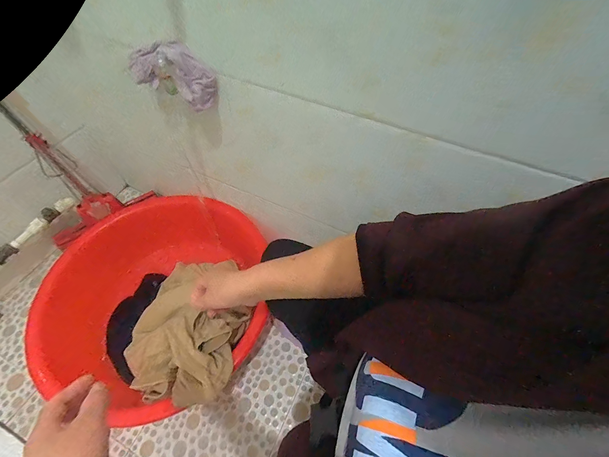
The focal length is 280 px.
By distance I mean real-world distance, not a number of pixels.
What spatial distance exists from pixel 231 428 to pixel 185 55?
79.3 cm

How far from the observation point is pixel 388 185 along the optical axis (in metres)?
0.479

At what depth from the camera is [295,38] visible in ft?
1.204

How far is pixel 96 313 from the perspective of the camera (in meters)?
0.727

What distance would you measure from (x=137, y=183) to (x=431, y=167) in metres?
1.005

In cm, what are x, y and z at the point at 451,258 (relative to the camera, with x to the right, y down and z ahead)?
(14.8, 3.0, 27.9)

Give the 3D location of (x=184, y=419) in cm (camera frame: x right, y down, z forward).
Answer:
(-29.1, 46.3, 67.0)

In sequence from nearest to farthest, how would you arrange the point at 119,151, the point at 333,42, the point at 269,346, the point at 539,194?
the point at 333,42 → the point at 539,194 → the point at 269,346 → the point at 119,151

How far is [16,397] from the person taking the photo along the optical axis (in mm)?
683

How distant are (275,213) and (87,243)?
50.7 centimetres

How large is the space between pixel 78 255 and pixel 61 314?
146 mm

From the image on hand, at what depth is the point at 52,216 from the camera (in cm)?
80.7

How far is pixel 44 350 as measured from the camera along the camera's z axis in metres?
0.613

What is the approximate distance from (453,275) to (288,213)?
1.538ft

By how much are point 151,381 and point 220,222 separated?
431mm

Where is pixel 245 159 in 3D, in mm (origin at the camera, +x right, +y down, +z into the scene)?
(-132, -153, 614)

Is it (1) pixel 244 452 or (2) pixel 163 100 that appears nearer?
(2) pixel 163 100

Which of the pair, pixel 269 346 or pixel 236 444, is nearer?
pixel 236 444

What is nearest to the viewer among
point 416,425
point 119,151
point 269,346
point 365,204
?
point 416,425

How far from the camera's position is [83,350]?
26.47 inches

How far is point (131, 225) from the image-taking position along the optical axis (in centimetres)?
78.2

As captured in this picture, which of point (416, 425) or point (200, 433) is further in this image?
point (200, 433)

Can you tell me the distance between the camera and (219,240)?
34.08 inches
